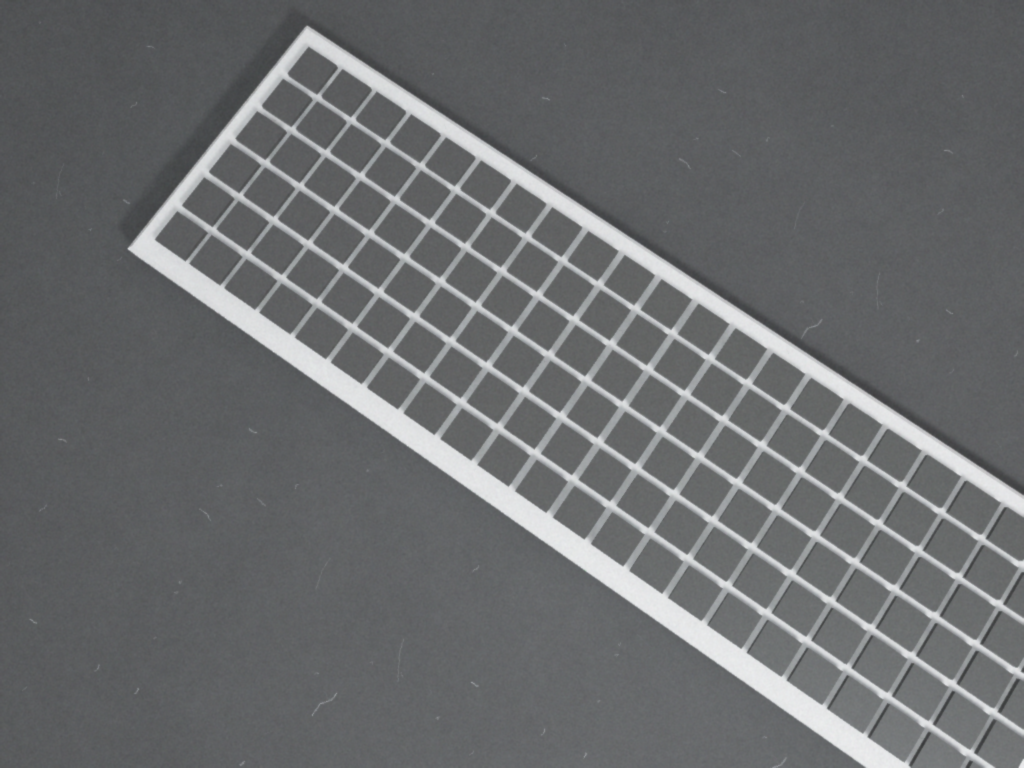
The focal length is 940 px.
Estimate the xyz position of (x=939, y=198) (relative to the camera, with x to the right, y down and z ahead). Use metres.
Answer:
(0.196, -0.085, 0.431)

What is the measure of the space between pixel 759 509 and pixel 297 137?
257mm

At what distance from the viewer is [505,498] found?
392mm

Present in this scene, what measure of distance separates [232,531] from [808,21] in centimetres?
35.3

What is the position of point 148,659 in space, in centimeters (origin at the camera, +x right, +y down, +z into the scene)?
(-15.2, 11.5, 39.3)

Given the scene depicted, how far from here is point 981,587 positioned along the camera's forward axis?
0.384 meters

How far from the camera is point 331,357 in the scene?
40.2cm

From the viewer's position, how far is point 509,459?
392 mm

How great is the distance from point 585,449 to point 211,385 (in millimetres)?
166

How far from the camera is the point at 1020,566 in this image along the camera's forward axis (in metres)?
0.388

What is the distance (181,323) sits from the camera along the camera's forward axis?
16.50 inches

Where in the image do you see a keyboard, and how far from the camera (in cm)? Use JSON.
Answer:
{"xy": [614, 411], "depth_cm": 39.6}

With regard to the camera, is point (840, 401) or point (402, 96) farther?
point (402, 96)

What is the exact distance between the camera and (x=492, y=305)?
40.4 cm

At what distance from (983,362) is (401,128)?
278 millimetres

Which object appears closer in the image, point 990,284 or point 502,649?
point 502,649

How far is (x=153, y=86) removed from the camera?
1.441ft
